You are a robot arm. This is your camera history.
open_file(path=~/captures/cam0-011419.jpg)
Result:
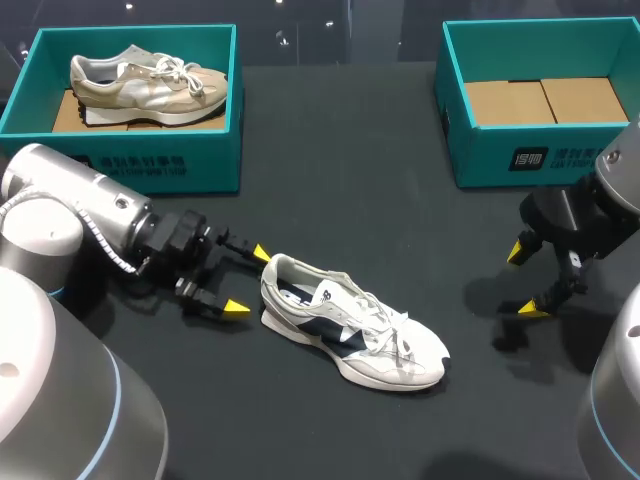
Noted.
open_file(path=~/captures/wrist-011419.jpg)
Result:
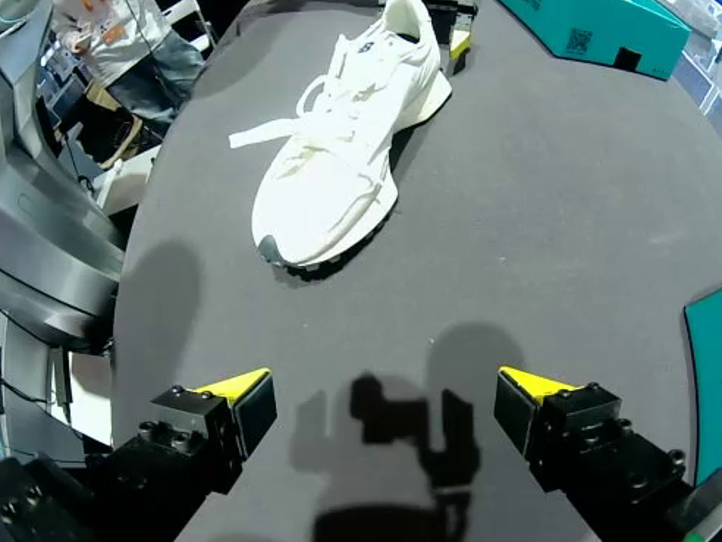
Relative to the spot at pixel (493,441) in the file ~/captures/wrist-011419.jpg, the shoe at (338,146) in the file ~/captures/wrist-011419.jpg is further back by 42 mm.
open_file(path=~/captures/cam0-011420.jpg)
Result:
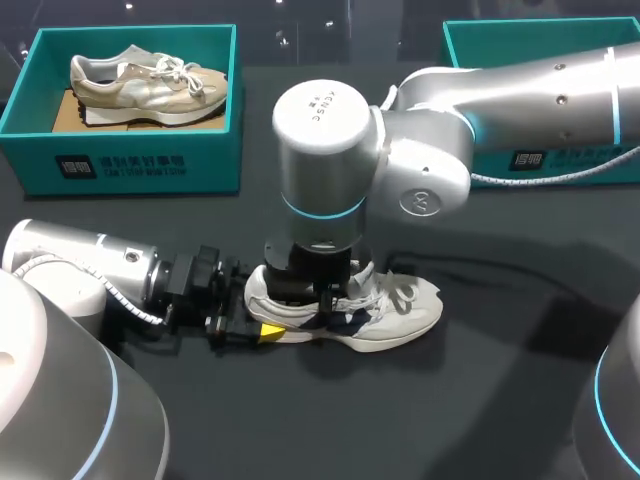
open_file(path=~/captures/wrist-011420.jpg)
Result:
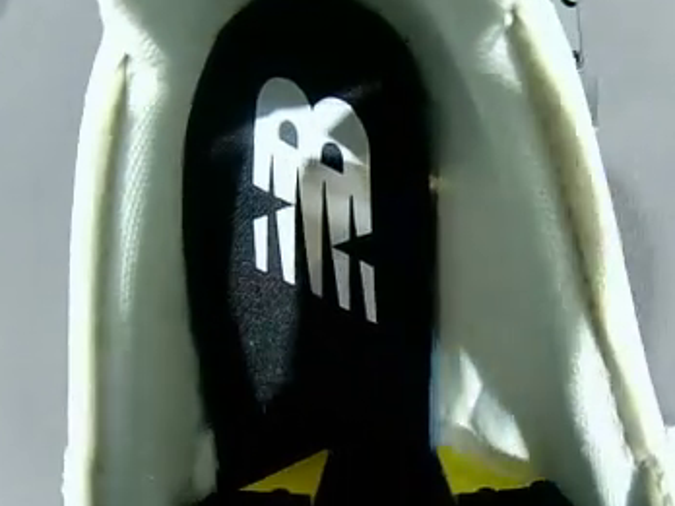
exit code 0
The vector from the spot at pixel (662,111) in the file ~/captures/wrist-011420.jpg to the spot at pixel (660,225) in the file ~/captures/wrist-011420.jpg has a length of 53 mm.
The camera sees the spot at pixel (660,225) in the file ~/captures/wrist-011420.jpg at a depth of 125 mm.
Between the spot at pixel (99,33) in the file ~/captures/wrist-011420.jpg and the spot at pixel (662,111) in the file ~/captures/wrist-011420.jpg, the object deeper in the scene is the spot at pixel (99,33) in the file ~/captures/wrist-011420.jpg.
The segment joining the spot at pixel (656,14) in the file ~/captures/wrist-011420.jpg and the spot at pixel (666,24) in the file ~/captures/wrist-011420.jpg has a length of 7 mm.
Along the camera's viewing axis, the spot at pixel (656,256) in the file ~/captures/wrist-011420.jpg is 124 mm out.
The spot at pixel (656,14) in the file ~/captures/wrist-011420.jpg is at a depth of 132 mm.
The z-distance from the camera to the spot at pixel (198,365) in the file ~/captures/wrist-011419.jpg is 245 mm.
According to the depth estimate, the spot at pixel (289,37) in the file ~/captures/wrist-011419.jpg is 438 mm from the camera.
